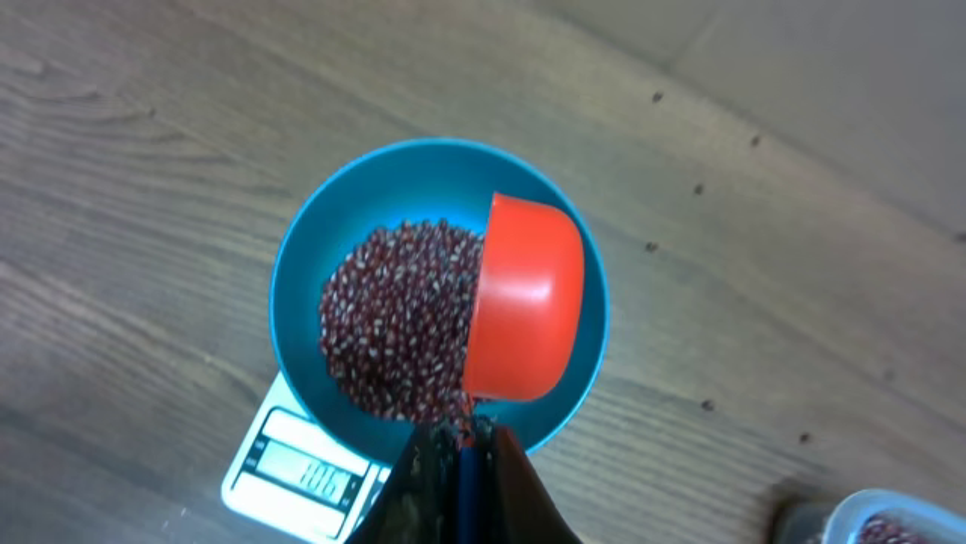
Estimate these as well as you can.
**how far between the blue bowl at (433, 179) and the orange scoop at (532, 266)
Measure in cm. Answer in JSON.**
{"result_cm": 17.0}

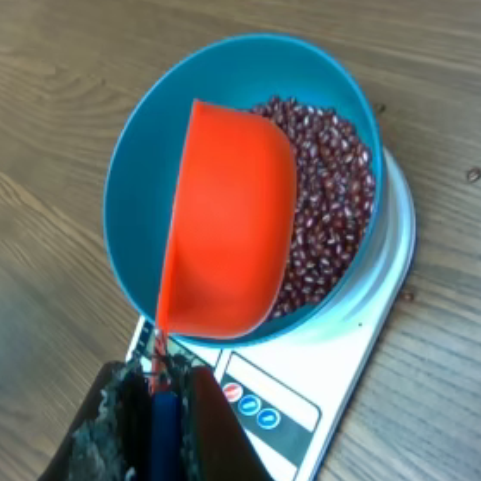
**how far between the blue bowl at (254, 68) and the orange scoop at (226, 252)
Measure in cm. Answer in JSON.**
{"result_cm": 22.0}

